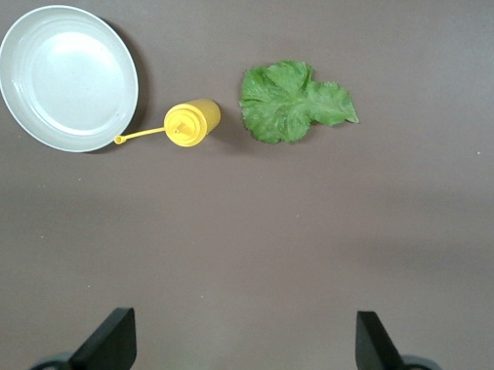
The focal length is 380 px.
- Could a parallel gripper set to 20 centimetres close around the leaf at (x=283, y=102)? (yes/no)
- yes
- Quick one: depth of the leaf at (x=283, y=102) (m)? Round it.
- 0.54 metres
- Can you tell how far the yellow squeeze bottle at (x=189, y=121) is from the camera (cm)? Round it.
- 41 centimetres
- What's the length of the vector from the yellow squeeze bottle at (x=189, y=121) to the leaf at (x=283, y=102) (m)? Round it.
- 0.17 metres
